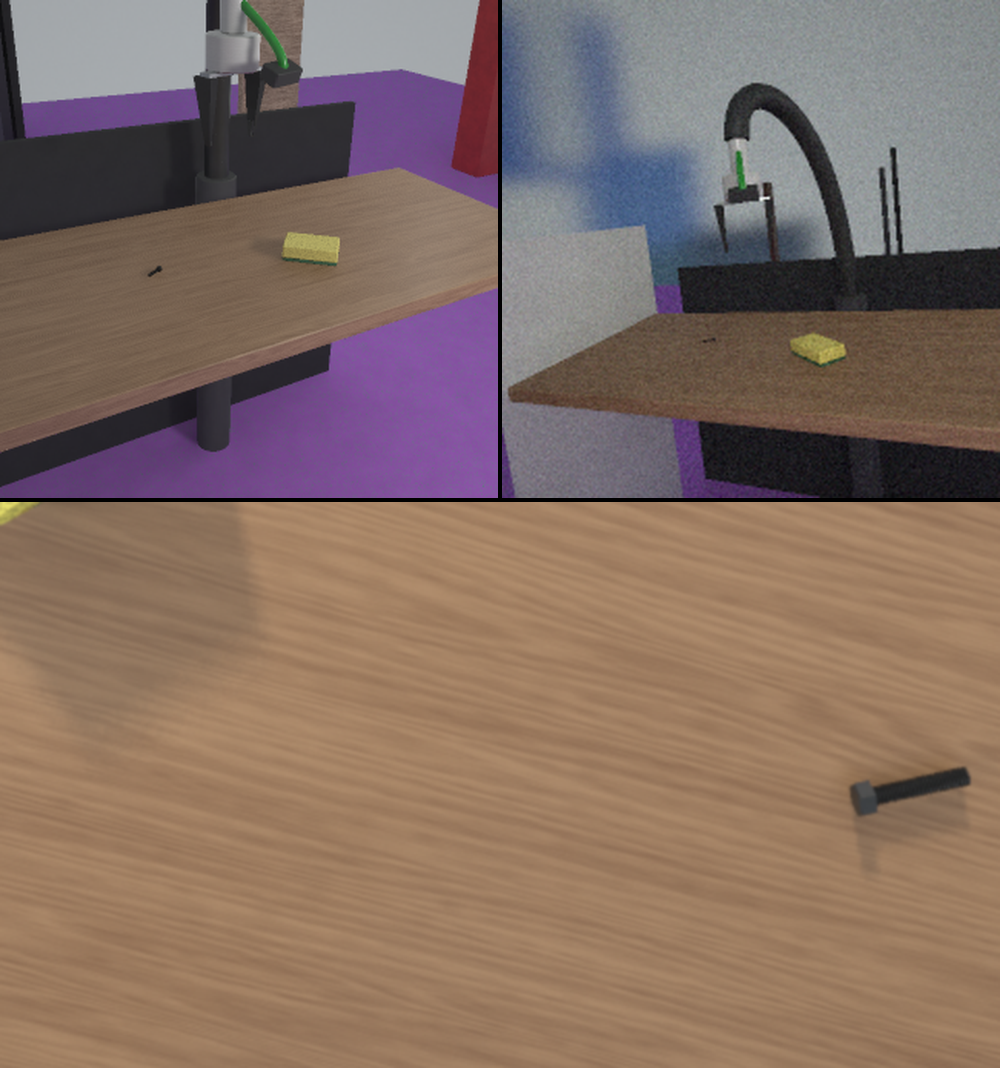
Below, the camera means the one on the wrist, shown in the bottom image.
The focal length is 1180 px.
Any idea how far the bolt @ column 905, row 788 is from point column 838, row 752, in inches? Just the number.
0.8
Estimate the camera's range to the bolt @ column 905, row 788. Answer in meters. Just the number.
0.343
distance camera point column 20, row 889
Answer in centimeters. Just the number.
35.0
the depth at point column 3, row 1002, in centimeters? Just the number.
36.5
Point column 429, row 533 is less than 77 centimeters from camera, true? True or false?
true
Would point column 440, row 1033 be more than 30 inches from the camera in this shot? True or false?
false
